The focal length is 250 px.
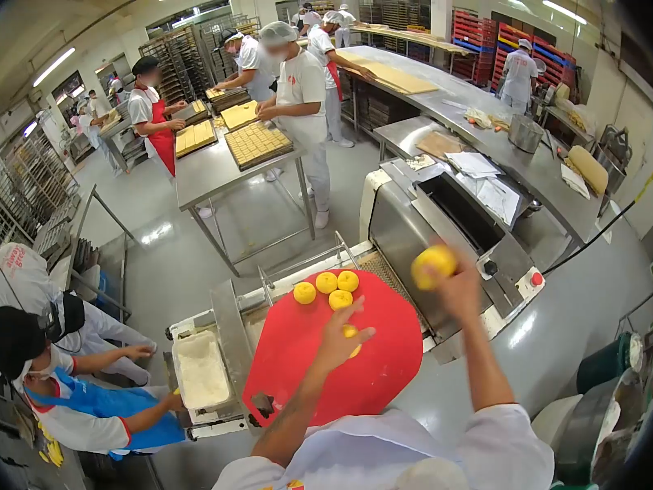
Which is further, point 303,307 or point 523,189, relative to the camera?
point 523,189

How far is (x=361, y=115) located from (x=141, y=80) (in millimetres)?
1996

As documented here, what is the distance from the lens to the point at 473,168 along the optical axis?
1.13 metres

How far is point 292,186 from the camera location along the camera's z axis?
77.99 inches

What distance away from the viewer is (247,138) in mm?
1299

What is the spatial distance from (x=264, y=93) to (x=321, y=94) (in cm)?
86.3

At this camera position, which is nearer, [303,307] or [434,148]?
[303,307]

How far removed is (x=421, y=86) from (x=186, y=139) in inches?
69.12

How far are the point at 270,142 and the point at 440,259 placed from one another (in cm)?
112.8

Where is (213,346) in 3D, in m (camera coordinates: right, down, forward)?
(-0.344, 0.318, 0.671)

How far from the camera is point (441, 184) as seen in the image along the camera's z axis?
2.317 ft

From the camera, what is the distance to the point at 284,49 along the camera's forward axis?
1.07 meters

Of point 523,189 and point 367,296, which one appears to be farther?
point 523,189

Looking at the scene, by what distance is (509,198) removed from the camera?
1.00 metres

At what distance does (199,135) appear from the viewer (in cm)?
142.5

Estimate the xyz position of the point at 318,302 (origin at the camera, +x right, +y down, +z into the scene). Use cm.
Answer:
(-2.2, 15.1, 65.4)

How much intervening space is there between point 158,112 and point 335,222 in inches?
68.90

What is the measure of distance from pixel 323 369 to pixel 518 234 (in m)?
2.06

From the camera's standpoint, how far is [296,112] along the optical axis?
1.29m

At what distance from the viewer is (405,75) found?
5.527ft

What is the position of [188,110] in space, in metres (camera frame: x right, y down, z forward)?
(-1.025, -1.014, 1.480)
